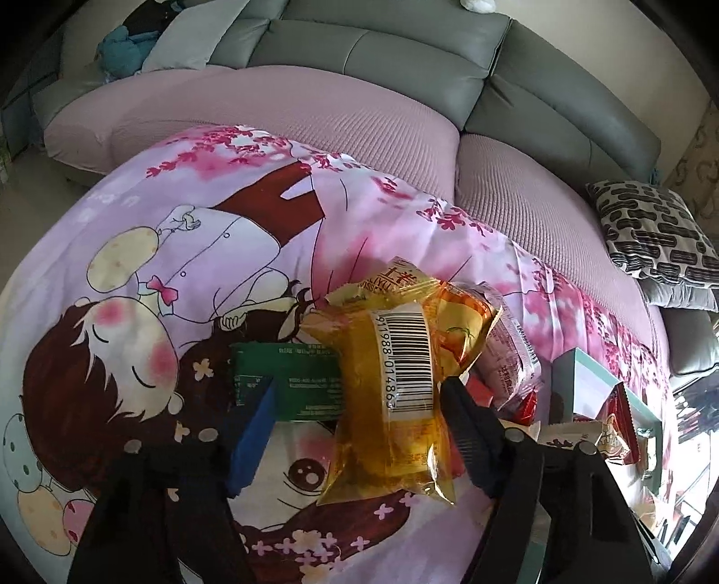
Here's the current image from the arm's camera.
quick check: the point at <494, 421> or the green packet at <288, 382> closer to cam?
point at <494, 421>
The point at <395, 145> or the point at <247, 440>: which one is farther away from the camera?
point at <395, 145>
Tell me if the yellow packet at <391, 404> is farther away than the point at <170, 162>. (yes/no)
No
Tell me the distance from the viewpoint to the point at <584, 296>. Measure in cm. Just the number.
28.9
